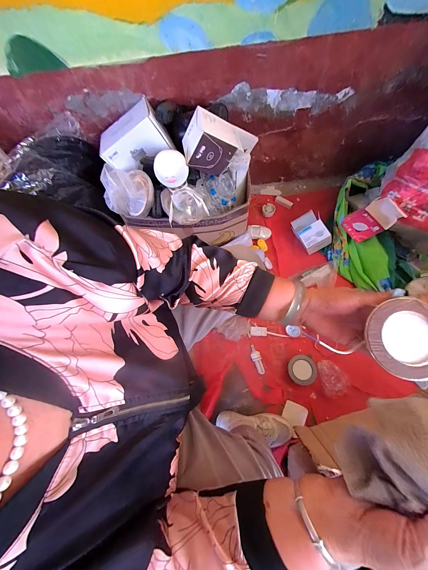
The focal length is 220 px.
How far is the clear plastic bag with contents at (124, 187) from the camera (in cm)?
65.5
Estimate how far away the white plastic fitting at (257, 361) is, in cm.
79.1
